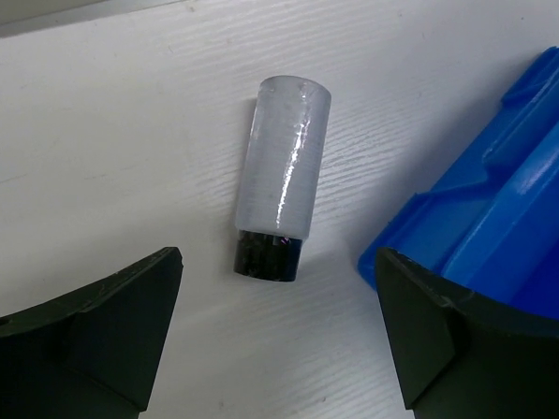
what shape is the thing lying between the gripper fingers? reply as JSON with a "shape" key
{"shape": "cylinder"}
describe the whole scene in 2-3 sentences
A view from behind two dark gripper fingers looks down on a pale, whitish surface. A shiny grey cylindrical object with a black end lies near the middle, with the black end towards the gripper. Part of a blue plastic container comes into view on the right.
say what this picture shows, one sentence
A grey cylinder with a black end lies on a pale surface in front of two black gripper fingers, with part of a blue plastic container on the right.
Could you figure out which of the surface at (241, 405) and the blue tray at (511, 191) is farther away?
surface at (241, 405)
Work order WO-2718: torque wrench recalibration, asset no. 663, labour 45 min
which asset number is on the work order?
The asset number is 663.
